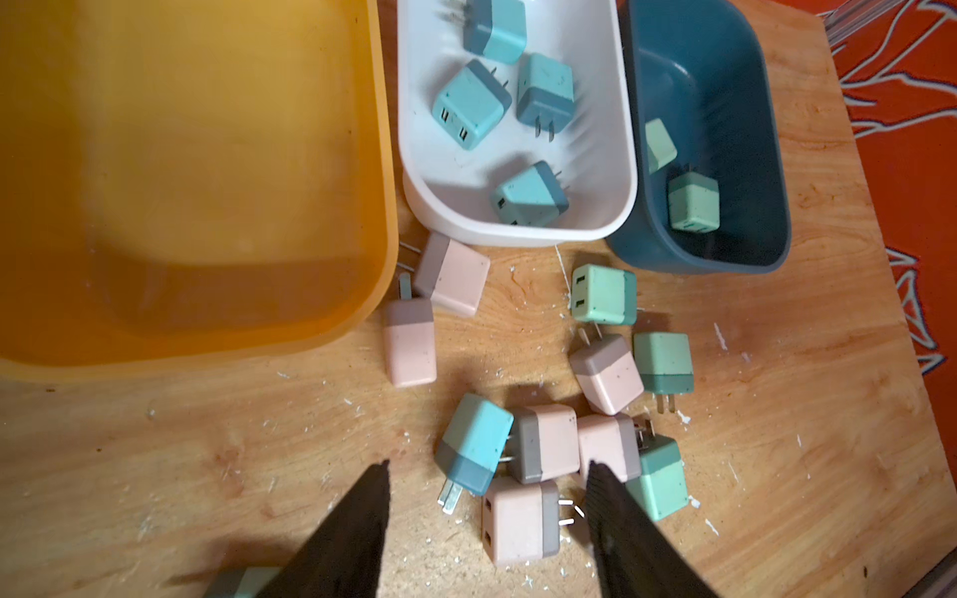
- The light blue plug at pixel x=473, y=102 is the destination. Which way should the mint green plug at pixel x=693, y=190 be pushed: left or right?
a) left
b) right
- a
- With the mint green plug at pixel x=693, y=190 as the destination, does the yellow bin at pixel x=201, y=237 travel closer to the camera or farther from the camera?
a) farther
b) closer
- a
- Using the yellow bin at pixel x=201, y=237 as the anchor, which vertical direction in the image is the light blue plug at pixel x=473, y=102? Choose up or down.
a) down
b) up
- b
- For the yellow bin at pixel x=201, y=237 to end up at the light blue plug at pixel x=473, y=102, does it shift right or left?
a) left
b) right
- b
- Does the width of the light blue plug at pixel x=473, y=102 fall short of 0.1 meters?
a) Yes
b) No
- a
